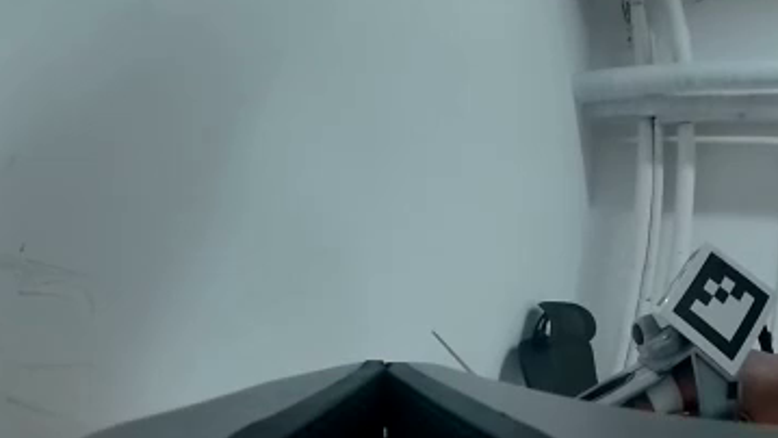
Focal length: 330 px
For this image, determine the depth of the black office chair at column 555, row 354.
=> 101.2 cm
